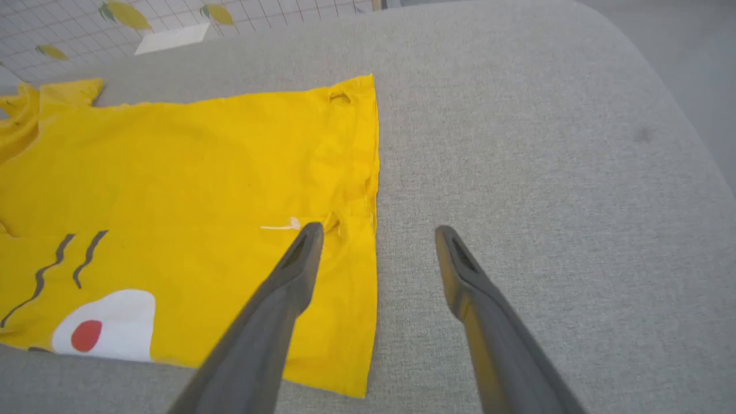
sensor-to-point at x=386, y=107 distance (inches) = 9.8
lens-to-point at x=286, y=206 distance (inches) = 8.3
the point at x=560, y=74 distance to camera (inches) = 10.0
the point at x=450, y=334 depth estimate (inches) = 6.7
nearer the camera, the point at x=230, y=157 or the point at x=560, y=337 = point at x=560, y=337
